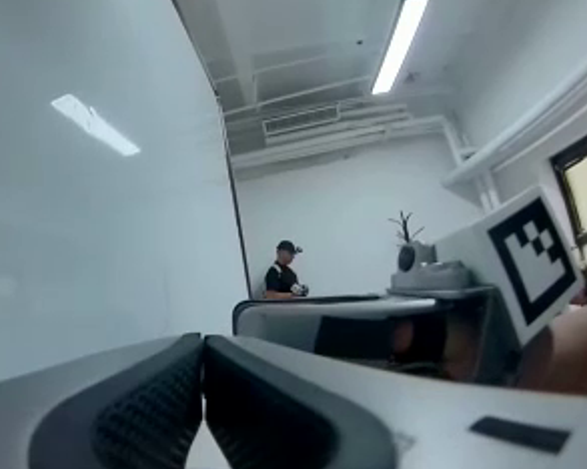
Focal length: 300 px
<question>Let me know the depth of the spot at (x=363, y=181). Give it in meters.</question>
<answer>4.22 m.</answer>
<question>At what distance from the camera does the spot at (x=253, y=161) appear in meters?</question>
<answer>3.95 m.</answer>
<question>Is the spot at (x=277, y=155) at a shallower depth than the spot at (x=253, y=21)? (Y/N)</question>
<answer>N.</answer>
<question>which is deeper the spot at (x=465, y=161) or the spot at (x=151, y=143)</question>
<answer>The spot at (x=465, y=161).</answer>
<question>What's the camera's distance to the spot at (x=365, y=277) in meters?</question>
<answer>4.02 m.</answer>
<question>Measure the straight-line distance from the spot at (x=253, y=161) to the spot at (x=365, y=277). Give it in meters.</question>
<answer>2.09 m.</answer>
